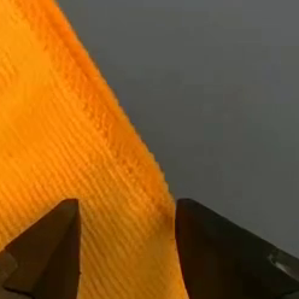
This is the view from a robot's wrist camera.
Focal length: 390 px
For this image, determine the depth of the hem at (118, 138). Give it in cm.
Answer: 12.0 centimeters
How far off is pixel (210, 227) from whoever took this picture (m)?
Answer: 0.089 meters
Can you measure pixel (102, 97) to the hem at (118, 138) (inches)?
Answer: 0.5 inches
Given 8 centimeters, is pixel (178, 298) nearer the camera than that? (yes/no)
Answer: no
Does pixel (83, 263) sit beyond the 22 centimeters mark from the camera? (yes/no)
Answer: no
